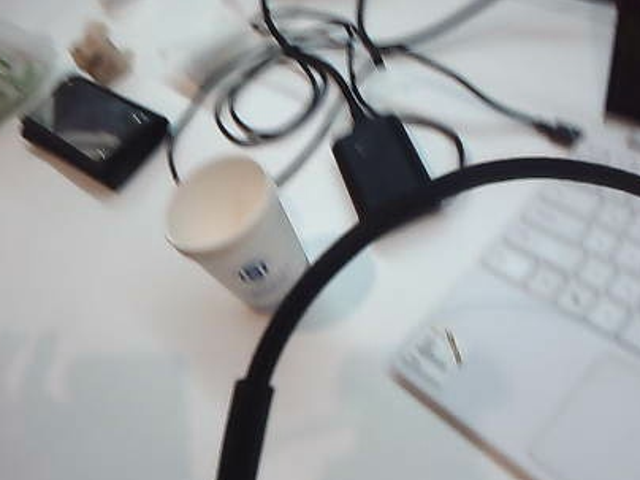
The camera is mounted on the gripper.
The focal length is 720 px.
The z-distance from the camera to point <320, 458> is four hundred seventeen millimetres.
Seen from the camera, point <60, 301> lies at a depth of five hundred seventy-nine millimetres.
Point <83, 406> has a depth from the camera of five hundred six millimetres.
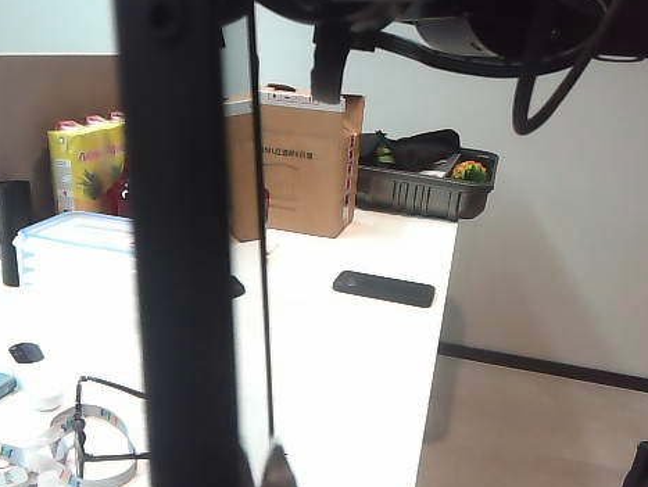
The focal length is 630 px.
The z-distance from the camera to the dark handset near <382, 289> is one thousand sixty-seven millimetres.
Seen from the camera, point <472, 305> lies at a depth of two thousand three hundred sixty-one millimetres.
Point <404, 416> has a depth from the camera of seven hundred eighteen millimetres.
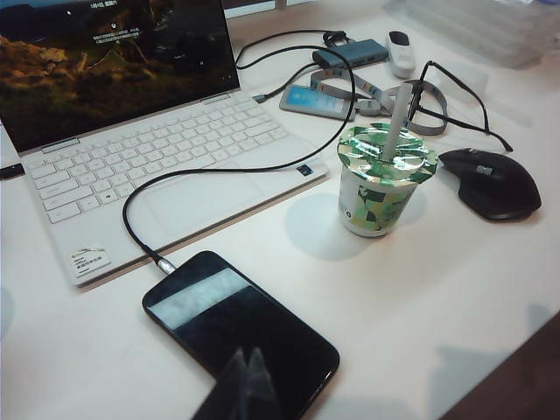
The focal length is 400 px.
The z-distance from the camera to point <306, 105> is five hundred seventy-two millimetres.
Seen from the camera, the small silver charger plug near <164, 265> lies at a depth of three hundred sixty-five millimetres.
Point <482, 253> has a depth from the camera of four hundred sixteen millimetres.
